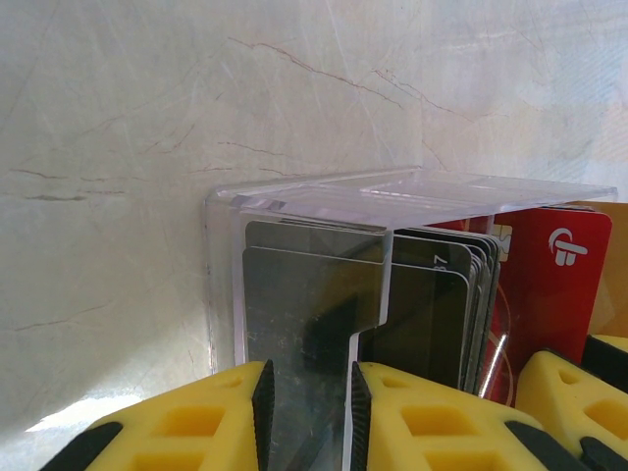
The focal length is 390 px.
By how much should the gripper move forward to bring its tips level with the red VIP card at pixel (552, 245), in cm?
about 2.3 cm
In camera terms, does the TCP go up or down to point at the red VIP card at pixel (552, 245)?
up
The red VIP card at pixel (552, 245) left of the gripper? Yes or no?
no
